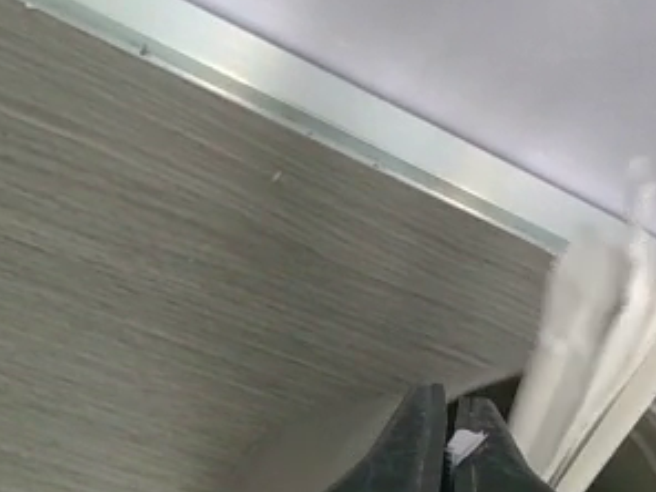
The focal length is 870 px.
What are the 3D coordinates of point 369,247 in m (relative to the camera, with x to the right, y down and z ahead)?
(0.017, 0.001, 0.345)

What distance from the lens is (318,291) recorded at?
1.102 ft

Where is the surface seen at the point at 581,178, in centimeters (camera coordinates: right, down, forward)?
(11.4, -3.1, 38.1)

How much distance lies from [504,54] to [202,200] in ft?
0.407

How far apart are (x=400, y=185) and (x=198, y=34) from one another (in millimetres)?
99

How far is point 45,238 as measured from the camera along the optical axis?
0.318 m

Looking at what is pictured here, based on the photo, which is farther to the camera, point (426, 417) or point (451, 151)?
point (451, 151)

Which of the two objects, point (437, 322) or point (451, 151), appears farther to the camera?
point (451, 151)

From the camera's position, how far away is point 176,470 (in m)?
0.309

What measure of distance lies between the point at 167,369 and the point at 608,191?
20.5 cm

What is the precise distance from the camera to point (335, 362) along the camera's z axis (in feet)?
1.088

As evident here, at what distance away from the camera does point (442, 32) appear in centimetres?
32.6

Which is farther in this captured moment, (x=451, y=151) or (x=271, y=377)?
(x=451, y=151)

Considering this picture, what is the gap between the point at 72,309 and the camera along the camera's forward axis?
0.314 metres

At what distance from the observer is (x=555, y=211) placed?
1.261 feet

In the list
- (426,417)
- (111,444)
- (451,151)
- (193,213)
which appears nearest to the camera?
(426,417)

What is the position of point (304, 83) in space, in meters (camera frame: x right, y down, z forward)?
(-0.008, -0.066, 0.368)

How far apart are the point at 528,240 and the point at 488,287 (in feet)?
0.113

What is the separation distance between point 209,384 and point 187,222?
6.0 cm

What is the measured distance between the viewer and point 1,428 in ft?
0.985

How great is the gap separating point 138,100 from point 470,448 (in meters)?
0.254

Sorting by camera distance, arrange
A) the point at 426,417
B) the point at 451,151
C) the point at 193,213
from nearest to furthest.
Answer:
the point at 426,417
the point at 193,213
the point at 451,151

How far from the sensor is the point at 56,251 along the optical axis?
1.041 feet
